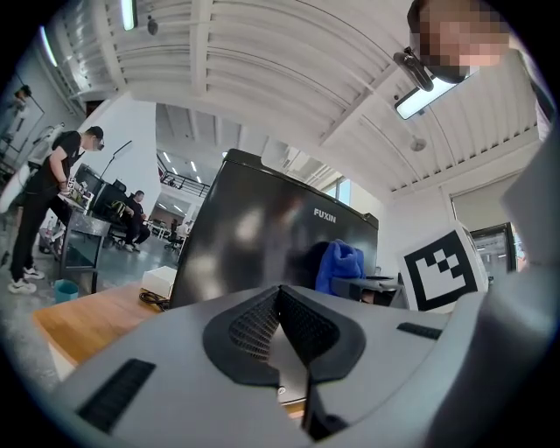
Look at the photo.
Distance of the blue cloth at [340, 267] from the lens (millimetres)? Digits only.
177
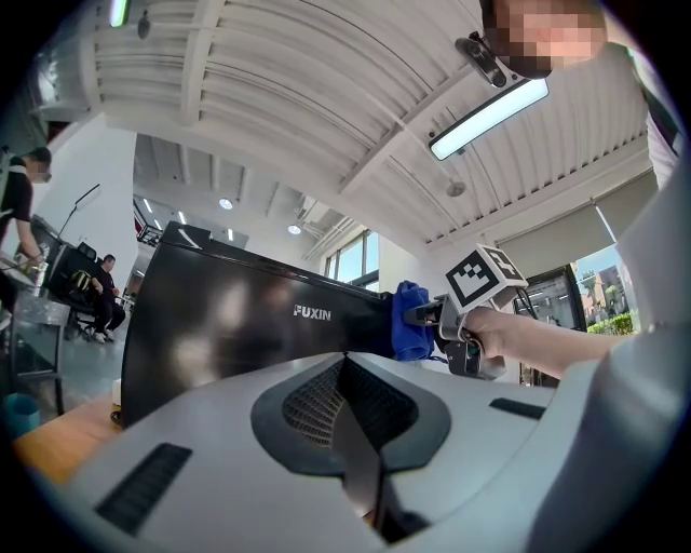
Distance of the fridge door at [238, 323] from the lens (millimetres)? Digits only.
157
